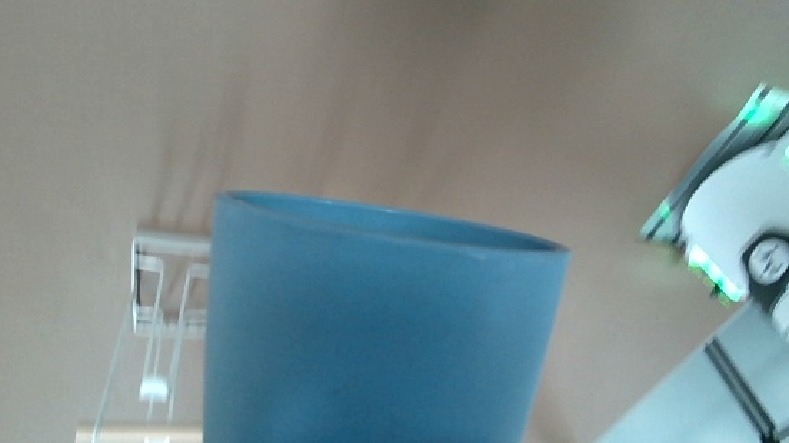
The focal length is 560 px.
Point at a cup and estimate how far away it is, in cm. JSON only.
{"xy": [378, 387], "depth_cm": 9.3}
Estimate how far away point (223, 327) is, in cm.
10.2
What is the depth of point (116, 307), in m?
0.578
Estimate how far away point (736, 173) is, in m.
0.554
